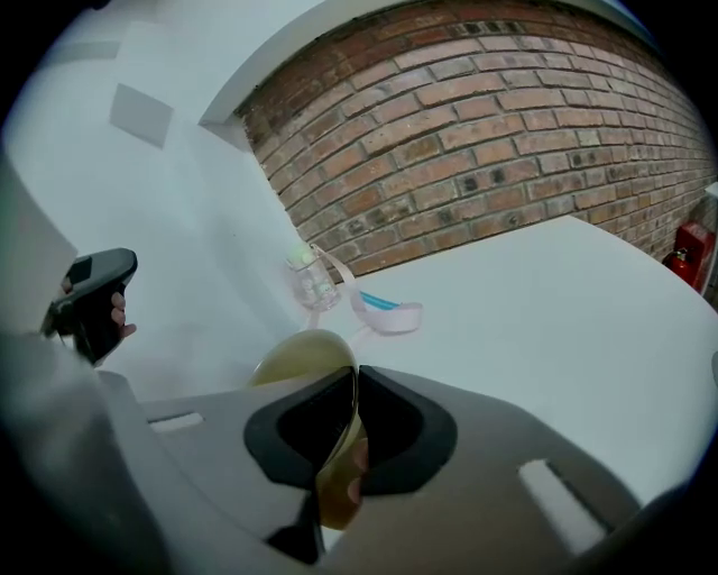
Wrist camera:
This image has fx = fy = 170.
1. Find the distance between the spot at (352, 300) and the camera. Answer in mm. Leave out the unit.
420
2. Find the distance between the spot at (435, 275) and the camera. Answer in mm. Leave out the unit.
358
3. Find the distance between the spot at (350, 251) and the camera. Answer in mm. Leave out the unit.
510
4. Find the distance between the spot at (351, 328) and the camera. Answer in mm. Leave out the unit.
330
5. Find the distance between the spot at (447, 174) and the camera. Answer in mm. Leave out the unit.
338
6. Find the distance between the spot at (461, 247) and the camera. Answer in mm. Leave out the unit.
404
